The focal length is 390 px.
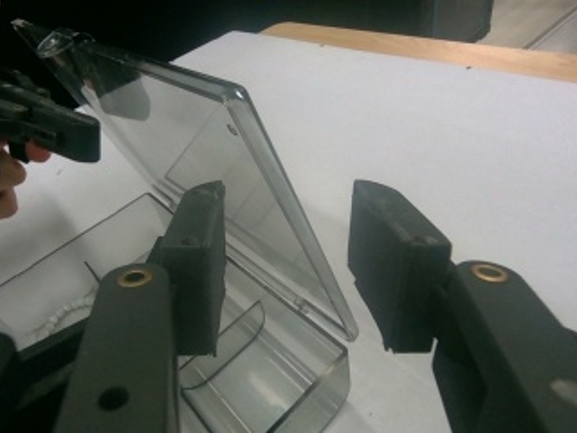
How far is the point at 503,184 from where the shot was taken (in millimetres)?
282

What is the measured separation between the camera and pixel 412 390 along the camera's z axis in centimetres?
19.0

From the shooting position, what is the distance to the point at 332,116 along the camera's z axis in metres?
0.390

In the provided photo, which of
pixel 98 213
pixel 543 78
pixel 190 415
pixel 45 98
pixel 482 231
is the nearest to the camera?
pixel 190 415

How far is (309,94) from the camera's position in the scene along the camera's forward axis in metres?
0.433

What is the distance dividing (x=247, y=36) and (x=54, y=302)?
1.684ft

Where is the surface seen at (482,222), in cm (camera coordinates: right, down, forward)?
(12.4, 0.4, 26.0)

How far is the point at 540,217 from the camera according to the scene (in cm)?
25.6

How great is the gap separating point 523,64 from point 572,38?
170.5 cm

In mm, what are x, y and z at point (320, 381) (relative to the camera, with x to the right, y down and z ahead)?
(12, 65, 154)

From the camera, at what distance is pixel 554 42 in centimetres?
172.3

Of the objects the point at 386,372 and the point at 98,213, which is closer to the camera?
the point at 386,372

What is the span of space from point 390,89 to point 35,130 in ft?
1.076

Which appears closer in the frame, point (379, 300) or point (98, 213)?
point (379, 300)

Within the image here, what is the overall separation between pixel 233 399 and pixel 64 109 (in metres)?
0.188

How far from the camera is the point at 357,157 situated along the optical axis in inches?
13.13

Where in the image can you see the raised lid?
(222, 170)

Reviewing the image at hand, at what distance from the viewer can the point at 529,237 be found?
24.6 cm
